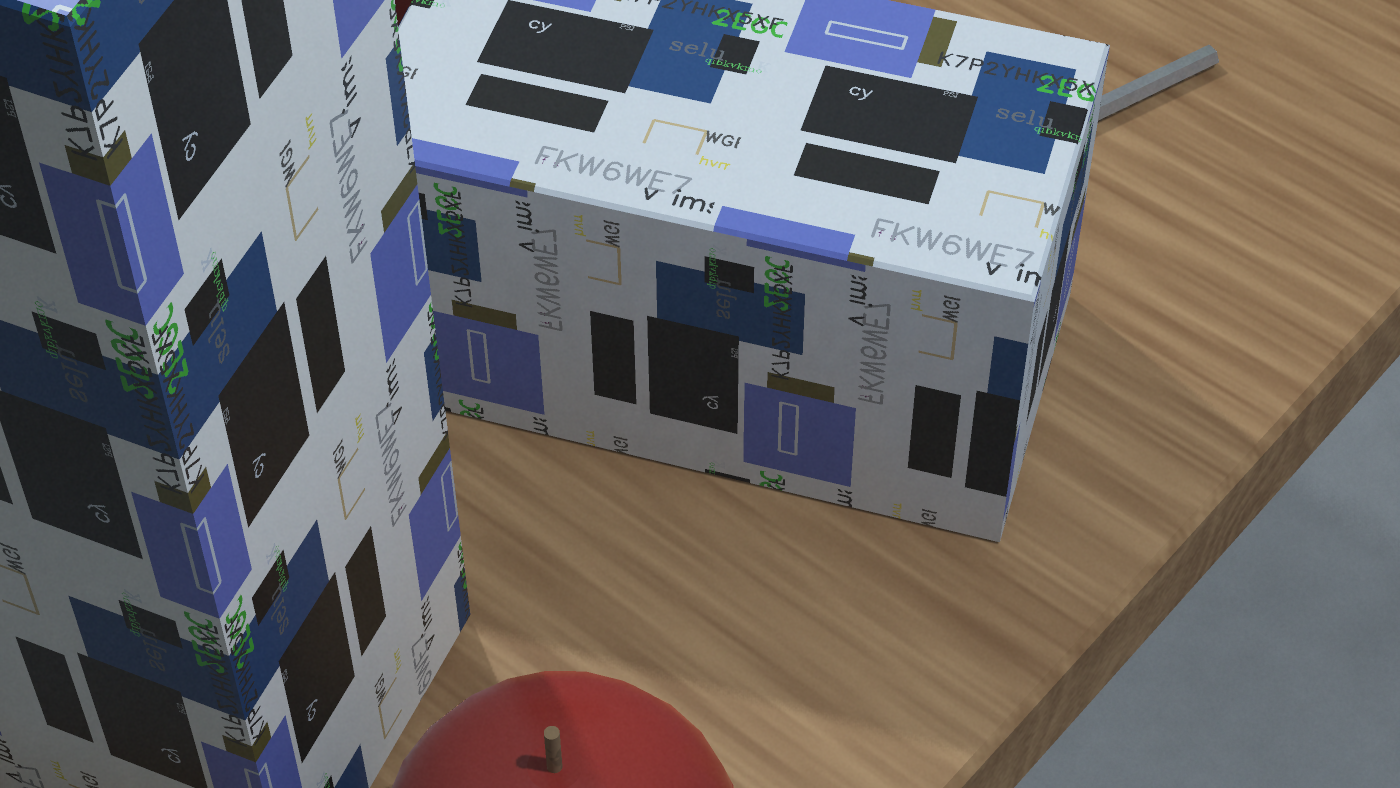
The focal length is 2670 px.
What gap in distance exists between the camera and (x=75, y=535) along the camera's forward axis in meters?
0.399

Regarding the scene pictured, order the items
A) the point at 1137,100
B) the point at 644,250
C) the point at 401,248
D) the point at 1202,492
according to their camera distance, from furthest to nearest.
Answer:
the point at 1137,100
the point at 1202,492
the point at 644,250
the point at 401,248

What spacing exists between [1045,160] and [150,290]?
0.198 meters

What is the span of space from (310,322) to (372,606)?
7.9 cm

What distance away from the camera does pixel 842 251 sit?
0.474 m

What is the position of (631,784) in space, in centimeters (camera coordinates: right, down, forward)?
(-1.1, 6.2, 42.7)

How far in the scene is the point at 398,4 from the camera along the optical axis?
0.602m

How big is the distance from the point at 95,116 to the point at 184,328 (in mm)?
47

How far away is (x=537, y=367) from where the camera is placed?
524mm

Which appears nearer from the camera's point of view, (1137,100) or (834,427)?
(834,427)

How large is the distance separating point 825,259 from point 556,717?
9.8 cm

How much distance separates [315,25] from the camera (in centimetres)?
36.8

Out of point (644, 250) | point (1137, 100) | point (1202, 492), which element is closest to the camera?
point (644, 250)

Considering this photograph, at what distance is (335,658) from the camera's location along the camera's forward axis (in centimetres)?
45.1

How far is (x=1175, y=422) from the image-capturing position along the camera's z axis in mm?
543

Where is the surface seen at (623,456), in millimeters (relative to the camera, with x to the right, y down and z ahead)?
(-15, 13, 538)

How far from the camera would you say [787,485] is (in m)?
0.530

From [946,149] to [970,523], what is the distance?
0.077 meters

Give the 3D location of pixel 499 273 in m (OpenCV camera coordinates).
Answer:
(-0.038, -0.023, 0.506)

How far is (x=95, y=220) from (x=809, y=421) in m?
0.204

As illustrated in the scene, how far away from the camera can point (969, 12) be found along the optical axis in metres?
0.620

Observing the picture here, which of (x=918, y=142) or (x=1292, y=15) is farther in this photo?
(x=1292, y=15)
